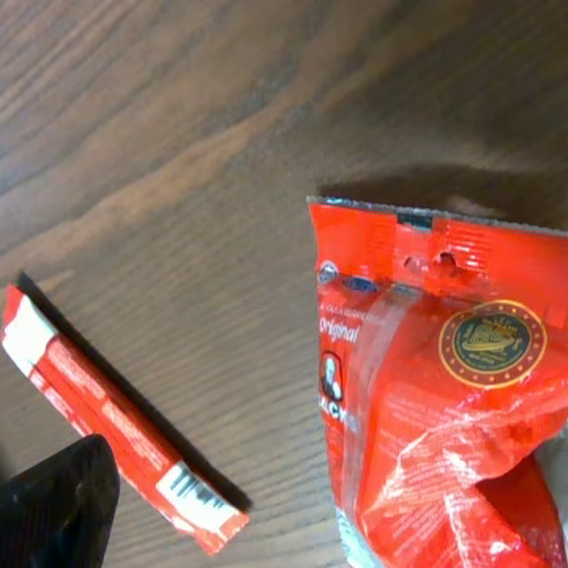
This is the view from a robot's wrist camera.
fingertips to the red packet @ 71,384: 19.2 centimetres
